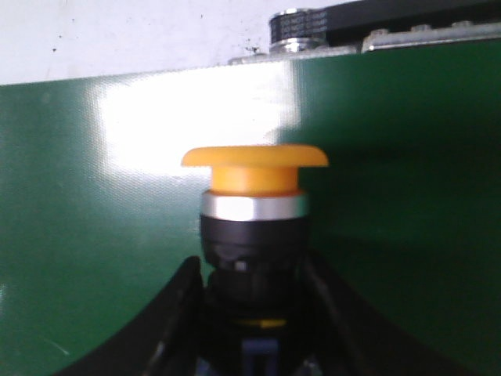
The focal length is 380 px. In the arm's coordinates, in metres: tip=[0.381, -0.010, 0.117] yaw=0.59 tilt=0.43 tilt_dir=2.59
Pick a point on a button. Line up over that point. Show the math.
Button: pixel (254, 204)
Where the gripper would land: (257, 284)
Error right in the image ≈ 0.005 m
Error up in the image ≈ 0.026 m
Image right, in the arm's axes = (cos(yaw), sin(yaw)) = (cos(0.59), sin(0.59)) = (0.831, 0.556)
Image up, in the arm's axes = (-sin(yaw), cos(yaw)) = (-0.556, 0.831)
Move = error right × image right + error up × image up = 0.005 × (0.831, 0.556) + 0.026 × (-0.556, 0.831) = (-0.010, 0.024) m
New position = tip + move = (0.381, -0.010) + (-0.010, 0.024) = (0.371, 0.014) m
Distance to move = √((-0.010)² + 0.024²) = 0.026 m
Lined up before moving (within 0.02 m)? 0.026 ≥ 0.02, so no
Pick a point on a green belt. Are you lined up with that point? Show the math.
Green belt: pixel (94, 211)
Where the gripper would land: (257, 284)
Error right in the image ≈ -0.076 m
Error up in the image ≈ 0.022 m
Image right, in the arm's axes = (cos(yaw), sin(yaw)) = (cos(0.59), sin(0.59)) = (0.831, 0.556)
Image up, in the arm's axes = (-sin(yaw), cos(yaw)) = (-0.556, 0.831)
Move = error right × image right + error up × image up = -0.076 × (0.831, 0.556) + 0.022 × (-0.556, 0.831) = (-0.075, -0.024) m
New position = tip + move = (0.381, -0.010) + (-0.075, -0.024) = (0.306, -0.034) m
Distance to move = √((-0.075)² + (-0.024)²) = 0.079 m
Lined up (within 0.02 m)? 0.079 ≥ 0.02, so no
